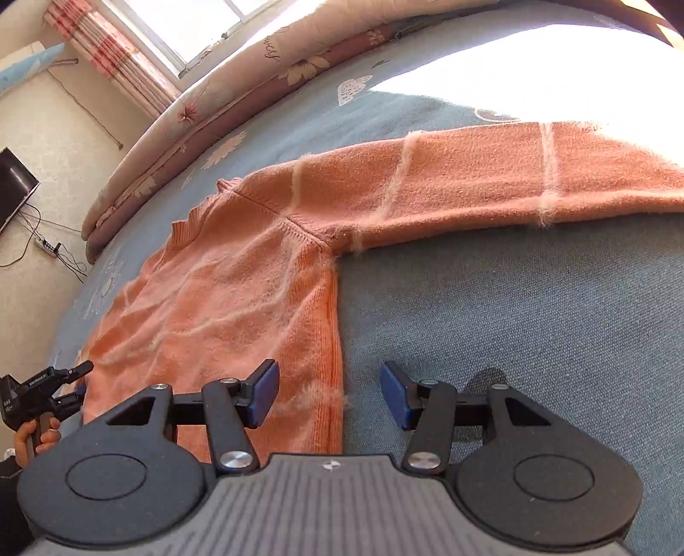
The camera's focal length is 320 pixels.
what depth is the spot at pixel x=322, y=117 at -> 17.3 in or so.
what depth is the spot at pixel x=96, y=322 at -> 23.4 in or so.
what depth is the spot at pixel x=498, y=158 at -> 7.5 in or so.
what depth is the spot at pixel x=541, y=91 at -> 8.4 in or so.
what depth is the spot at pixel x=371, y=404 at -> 6.2 in or so.
